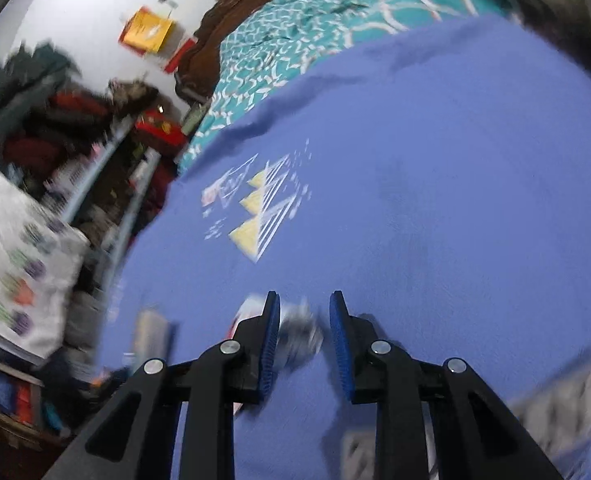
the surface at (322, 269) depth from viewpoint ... 16.5 cm.
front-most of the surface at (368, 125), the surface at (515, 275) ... The surface at (515, 275).
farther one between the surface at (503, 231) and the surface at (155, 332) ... The surface at (155, 332).
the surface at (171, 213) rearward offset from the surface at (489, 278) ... 41.2 cm.
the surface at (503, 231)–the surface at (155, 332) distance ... 32.2 cm.
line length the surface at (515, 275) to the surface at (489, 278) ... 1.4 cm.
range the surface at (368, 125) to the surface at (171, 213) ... 45.3 cm.
